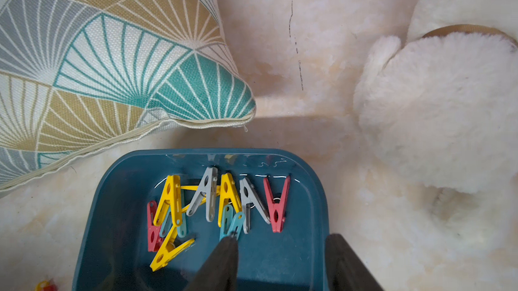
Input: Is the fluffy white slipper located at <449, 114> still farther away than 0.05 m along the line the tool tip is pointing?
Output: Yes
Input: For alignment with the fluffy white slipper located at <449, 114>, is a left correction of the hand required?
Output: No
